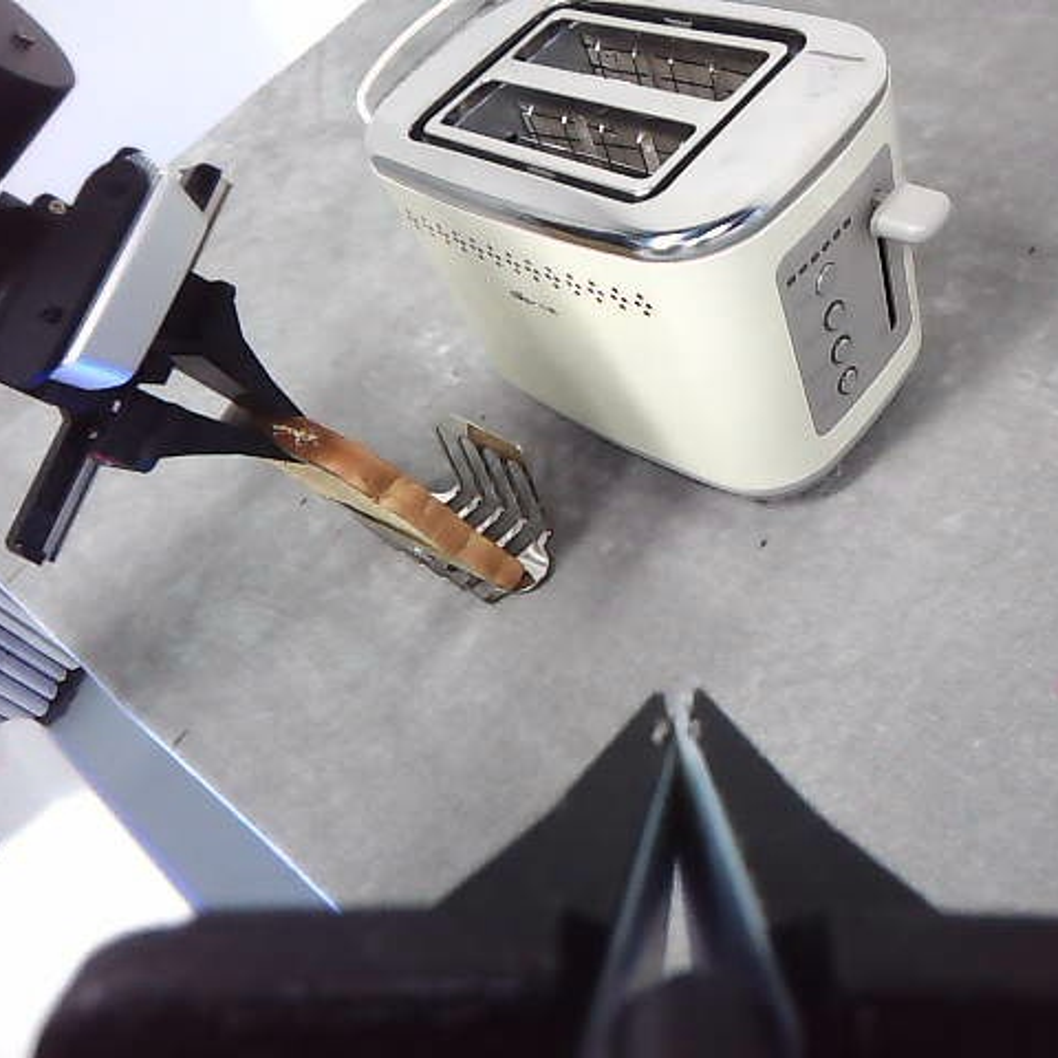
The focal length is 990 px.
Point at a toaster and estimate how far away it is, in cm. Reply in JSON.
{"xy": [657, 199], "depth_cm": 38.2}
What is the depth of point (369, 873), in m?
0.45
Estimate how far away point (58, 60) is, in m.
0.30
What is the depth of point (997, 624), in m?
0.44
